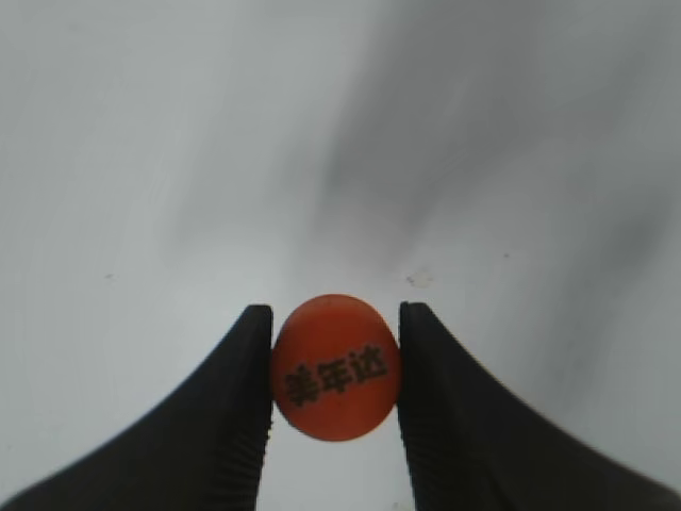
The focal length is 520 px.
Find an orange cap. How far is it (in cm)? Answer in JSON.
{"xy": [336, 367], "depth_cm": 10.4}
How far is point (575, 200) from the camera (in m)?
0.15
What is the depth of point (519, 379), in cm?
16.5
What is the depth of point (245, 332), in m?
0.10
